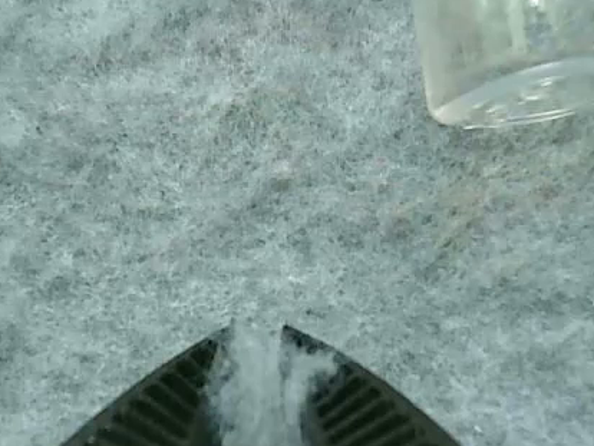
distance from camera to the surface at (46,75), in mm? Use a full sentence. From the viewpoint of this photo, the surface at (46,75) is 145 mm away.
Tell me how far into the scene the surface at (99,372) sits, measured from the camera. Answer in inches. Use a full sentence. The z-distance from the camera to the surface at (99,372) is 5.4 in.
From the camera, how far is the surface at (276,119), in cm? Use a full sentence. The camera sees the surface at (276,119) at a depth of 14.1 cm.
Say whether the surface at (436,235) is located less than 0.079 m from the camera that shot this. Nope
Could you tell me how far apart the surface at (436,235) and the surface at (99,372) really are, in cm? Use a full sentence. Measured point to point, the surface at (436,235) and the surface at (99,372) are 7.7 cm apart.
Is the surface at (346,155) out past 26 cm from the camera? Nope
